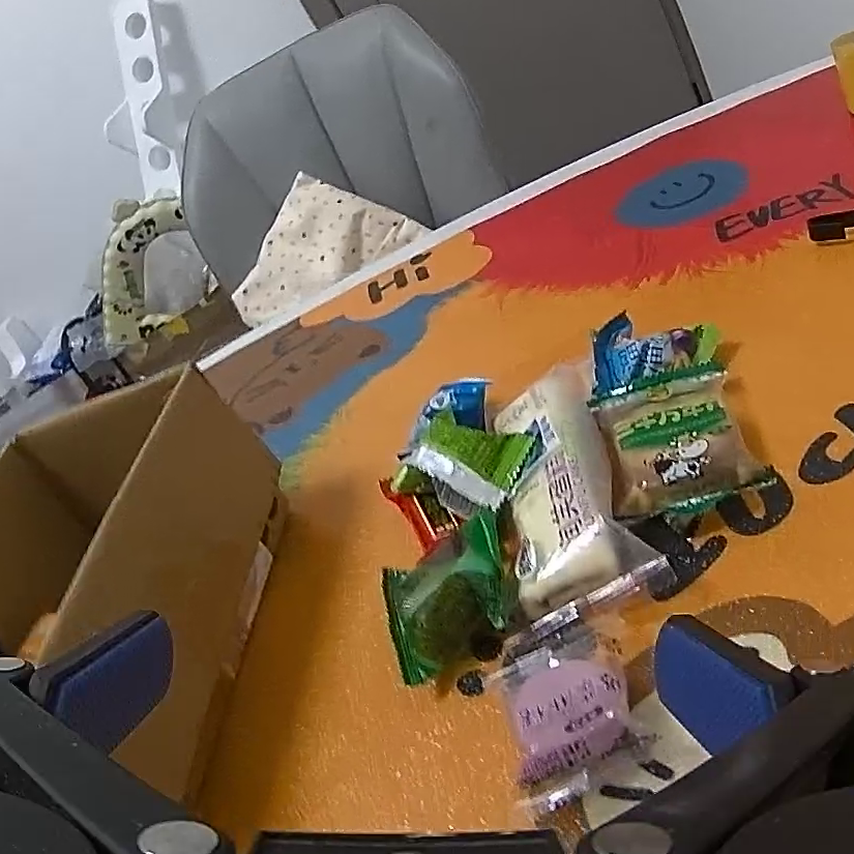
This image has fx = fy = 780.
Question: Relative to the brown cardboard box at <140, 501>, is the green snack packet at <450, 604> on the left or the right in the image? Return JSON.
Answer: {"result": "right"}

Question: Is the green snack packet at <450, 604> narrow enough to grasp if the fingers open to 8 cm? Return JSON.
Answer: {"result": true}

